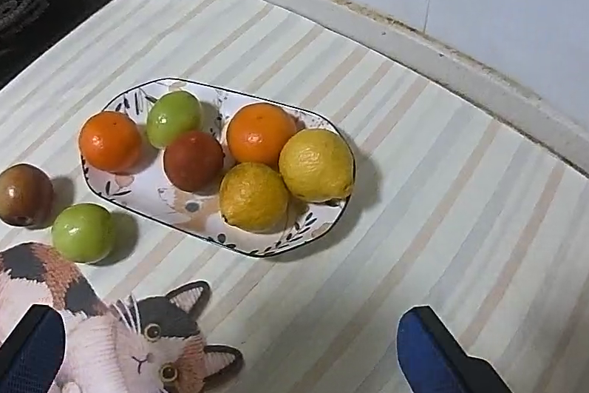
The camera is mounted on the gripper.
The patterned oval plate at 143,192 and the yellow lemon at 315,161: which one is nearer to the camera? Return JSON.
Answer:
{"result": "yellow lemon"}
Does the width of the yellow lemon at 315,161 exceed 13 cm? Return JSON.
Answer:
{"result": false}
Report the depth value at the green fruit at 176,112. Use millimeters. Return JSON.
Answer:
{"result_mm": 432}
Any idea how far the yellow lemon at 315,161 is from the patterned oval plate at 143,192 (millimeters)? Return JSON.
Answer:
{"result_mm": 177}
